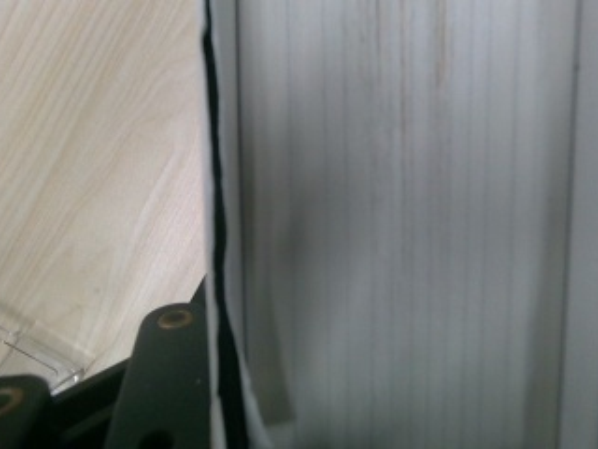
Could you tell me how far apart point x=15, y=148 and point x=133, y=66 really are? A rough figure will do.
~0.09m
please estimate depth for point x=116, y=244
A rough figure will do.
Looks like 0.25m.
Need depth of point x=15, y=148 from the camera. A rough figure will do.
0.25m or so.
How far does the camera sit from point x=34, y=332? A rough figure will do.
Somewhere near 0.25m.
How far would I have to move to get from point x=170, y=135 to point x=116, y=126 in a straight line? A rough figure will do.
0.03m or so.
camera to point x=170, y=135 distance pls
A rough figure will do.
0.25m from the camera.
